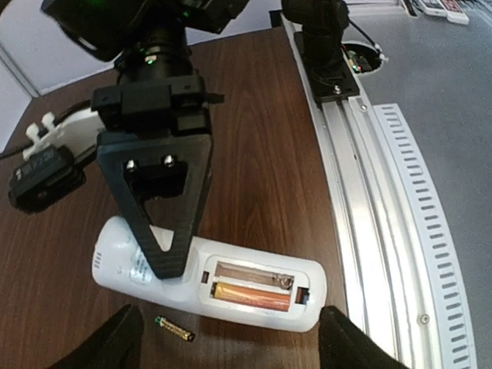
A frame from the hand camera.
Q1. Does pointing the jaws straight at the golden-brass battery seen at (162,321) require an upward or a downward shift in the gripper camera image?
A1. down

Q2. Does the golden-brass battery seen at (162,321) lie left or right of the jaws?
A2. left

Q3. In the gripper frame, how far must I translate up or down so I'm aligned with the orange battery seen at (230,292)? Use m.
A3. down 0.033

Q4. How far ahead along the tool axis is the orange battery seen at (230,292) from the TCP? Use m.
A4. 0.044

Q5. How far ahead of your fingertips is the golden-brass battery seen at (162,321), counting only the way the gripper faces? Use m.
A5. 0.114

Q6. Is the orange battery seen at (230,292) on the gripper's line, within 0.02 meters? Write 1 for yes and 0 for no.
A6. 0

